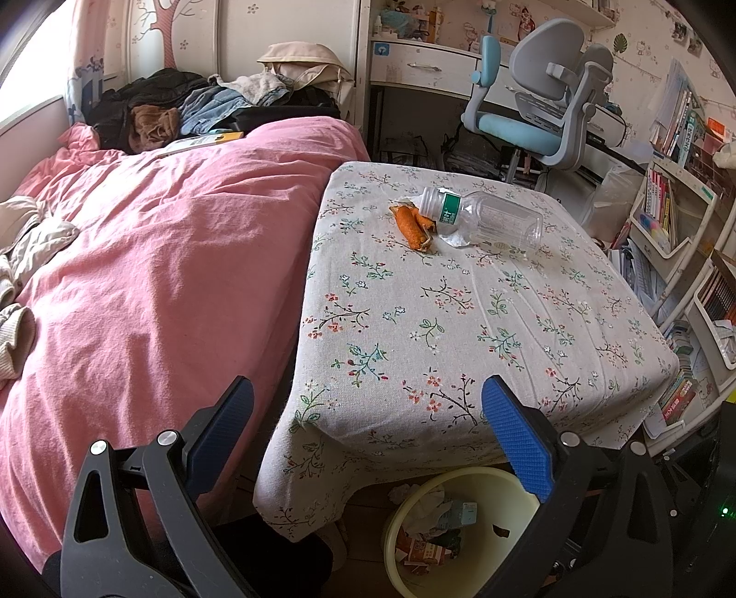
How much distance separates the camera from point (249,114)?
631 millimetres.
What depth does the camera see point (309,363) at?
207 millimetres.
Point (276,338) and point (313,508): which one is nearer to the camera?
Point (313,508).
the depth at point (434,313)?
258 millimetres.
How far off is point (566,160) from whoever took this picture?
599 millimetres.
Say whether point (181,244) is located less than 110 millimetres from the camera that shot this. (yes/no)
No.
